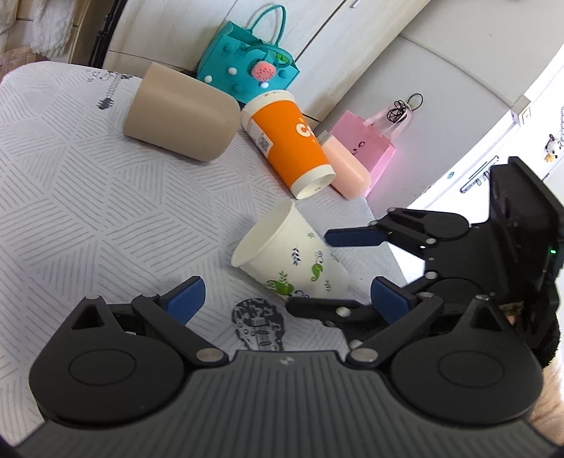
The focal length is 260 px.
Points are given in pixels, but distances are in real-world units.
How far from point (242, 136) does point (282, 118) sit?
0.220 feet

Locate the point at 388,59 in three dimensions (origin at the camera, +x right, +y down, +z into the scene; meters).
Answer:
(0.489, -0.749, 1.023)

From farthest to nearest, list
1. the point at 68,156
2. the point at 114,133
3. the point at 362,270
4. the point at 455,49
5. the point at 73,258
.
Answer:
the point at 455,49
the point at 362,270
the point at 114,133
the point at 68,156
the point at 73,258

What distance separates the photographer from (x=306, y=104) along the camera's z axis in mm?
1157

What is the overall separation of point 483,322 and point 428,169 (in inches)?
35.25

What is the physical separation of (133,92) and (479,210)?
47.89 inches

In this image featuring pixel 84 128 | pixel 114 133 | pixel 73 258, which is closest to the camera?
pixel 73 258

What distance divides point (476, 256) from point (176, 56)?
99.3cm

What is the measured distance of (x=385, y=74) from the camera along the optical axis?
1.03 metres

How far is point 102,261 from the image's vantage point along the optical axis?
142mm

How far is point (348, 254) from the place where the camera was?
1.089 ft

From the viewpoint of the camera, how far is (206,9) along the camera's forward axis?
642 millimetres

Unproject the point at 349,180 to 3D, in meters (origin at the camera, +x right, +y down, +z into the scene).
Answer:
(0.101, -0.057, 0.405)

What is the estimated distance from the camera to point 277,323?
0.20 metres

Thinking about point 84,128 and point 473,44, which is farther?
point 473,44

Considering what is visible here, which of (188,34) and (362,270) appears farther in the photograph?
(188,34)

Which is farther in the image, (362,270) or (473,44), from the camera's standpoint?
(473,44)

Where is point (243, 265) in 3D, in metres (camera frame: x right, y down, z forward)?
(-0.030, 0.034, 0.180)

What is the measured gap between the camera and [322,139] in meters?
0.39

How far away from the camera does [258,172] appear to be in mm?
321

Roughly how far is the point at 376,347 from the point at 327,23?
3.664 feet

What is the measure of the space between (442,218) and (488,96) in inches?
33.29

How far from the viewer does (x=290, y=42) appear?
0.86 meters
